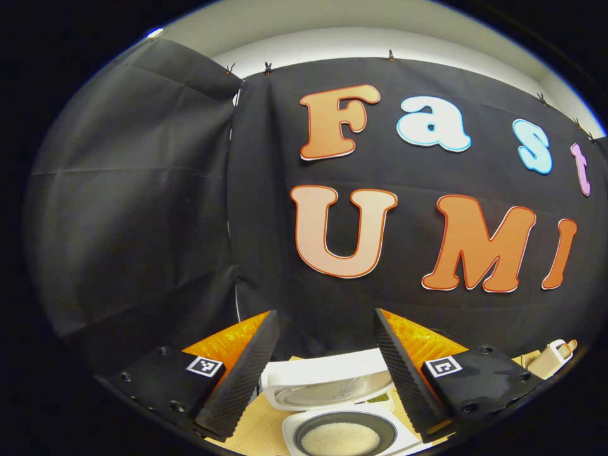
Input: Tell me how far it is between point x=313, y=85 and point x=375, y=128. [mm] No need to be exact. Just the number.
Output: 332
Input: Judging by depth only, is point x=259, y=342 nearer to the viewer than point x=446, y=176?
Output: Yes
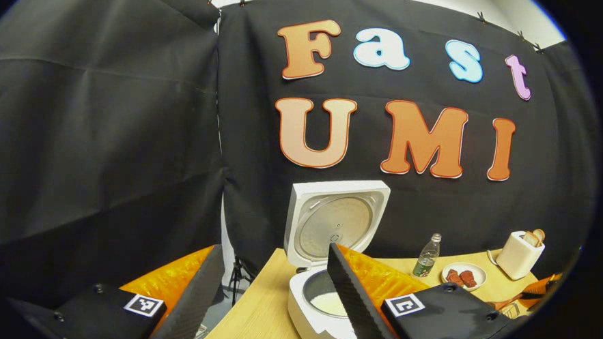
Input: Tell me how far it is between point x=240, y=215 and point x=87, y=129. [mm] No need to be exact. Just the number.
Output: 783
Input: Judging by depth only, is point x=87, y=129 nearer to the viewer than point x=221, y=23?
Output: Yes
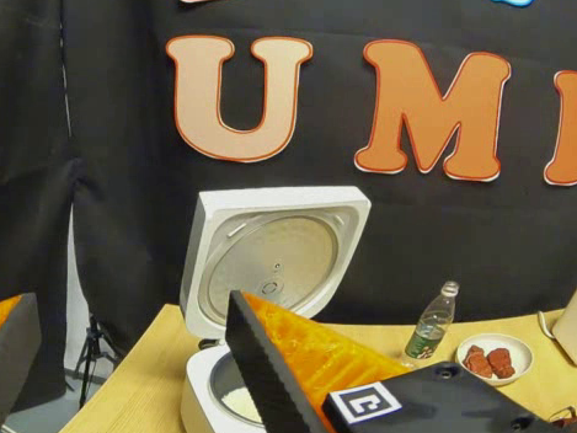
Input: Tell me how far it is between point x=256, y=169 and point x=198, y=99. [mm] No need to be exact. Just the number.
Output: 208
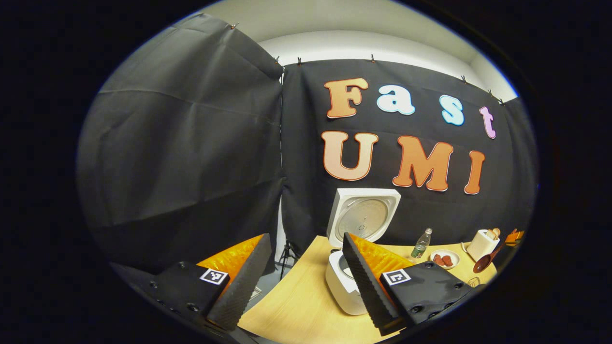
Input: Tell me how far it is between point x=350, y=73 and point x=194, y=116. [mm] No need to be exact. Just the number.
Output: 940
